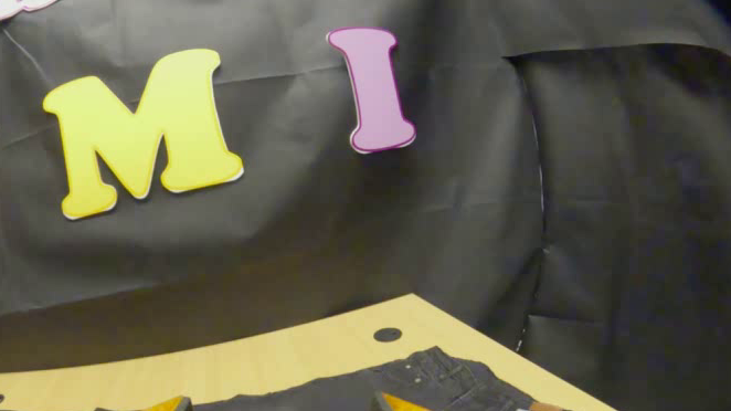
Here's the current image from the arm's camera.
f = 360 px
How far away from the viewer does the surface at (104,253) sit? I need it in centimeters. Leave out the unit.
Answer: 49.4
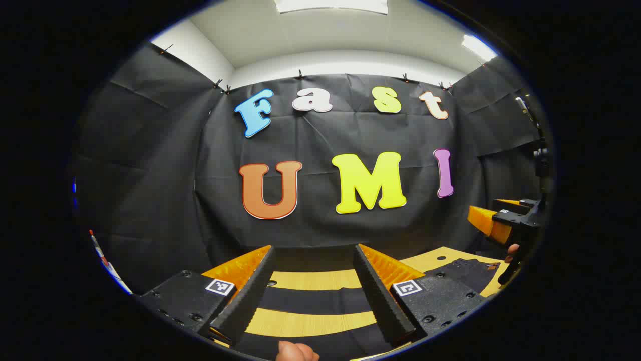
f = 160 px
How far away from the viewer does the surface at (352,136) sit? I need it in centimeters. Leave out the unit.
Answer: 74.5
